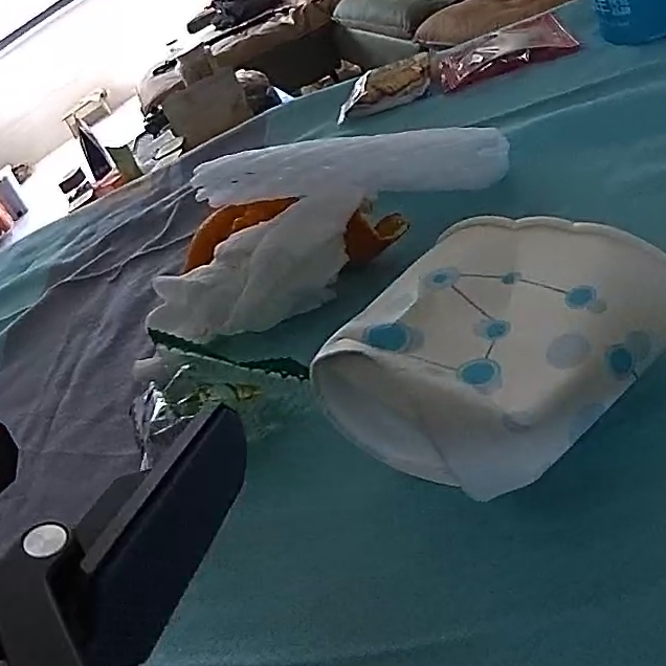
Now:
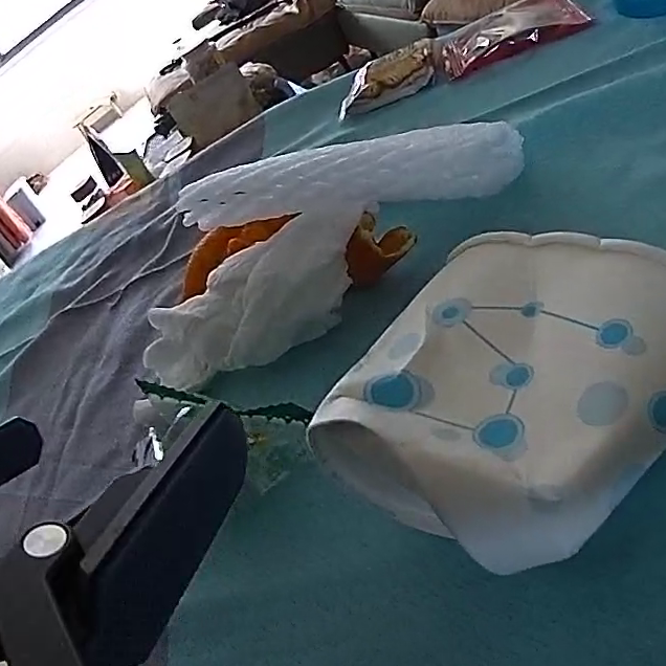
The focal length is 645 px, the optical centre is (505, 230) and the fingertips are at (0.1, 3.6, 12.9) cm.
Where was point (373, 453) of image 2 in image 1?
[368, 381]
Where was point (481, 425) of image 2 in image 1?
[463, 366]
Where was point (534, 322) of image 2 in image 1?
[512, 287]
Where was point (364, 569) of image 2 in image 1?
[347, 500]
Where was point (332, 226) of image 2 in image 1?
[333, 209]
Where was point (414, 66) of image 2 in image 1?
[412, 76]
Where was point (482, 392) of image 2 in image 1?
[465, 341]
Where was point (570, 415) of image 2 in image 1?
[539, 359]
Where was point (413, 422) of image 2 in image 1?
[404, 360]
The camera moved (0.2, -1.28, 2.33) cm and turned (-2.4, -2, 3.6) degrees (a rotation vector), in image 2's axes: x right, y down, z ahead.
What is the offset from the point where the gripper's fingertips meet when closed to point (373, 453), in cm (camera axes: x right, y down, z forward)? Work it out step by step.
Match in image 1: (368, 381)
Lens distortion: too large to triangulate
Estimated depth ≈ 11.3 cm
Right of the camera ≈ -2.5 cm
Down from the camera ≈ 4.2 cm
From the fingertips = (right, down, depth) - fingertips = (-2.5, 4.2, 11.3) - (0.1, 3.6, 12.9) = (-2.6, 0.6, -1.6) cm
Between the fingers? maybe
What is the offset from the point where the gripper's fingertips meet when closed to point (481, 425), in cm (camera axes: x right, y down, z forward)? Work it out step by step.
Match in image 1: (463, 366)
Lens distortion: small
Corrected for the turn = (463, 366) rotated by (2.4, 2, -3.6) degrees = (493, 339)
Shift in y = 339 - 425 = -86 px
Pixels from centre = 339 - 230 = 109 px
Depth = (focal length * move down - pixels from centre * move ahead) / shift = (645 * (-1.28) - 109 * 2.33) / (-86) = (-825.6 - 253.97) / (-86) = -1079.57 / (-86) = 12.6 cm
Right of the camera = (x - centre x) * depth / focal length = (481 - 505) * 12.6 / 645 = -0.5 cm
Down from the camera = (y - centre y) * depth / focal length = (425 - 230) * 12.6 / 645 = 3.8 cm
From the fingertips = (right, down, depth) - fingertips = (-0.5, 3.8, 12.6) - (0.1, 3.6, 12.9) = (-0.6, 0.2, -0.3) cm
Between the fingers? yes
